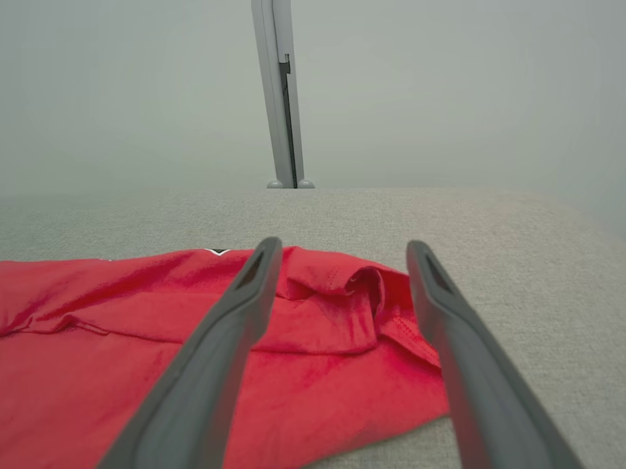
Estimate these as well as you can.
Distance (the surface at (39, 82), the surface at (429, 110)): 80.0 cm
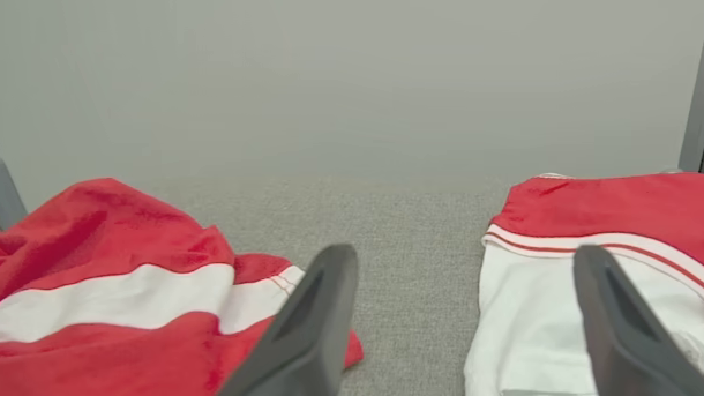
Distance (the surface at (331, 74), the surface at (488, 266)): 48.3 cm
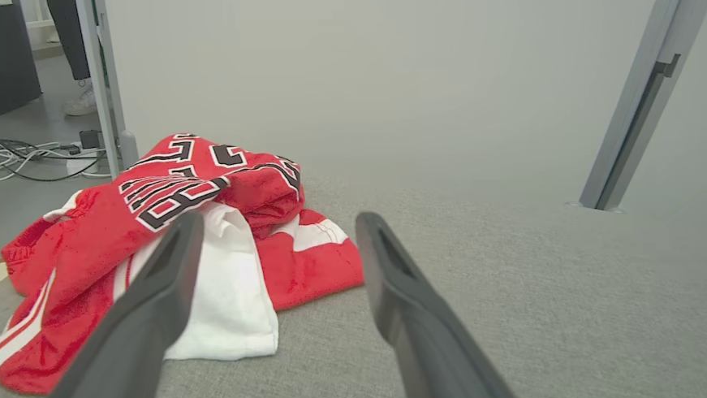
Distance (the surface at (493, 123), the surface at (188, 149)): 56.6 cm
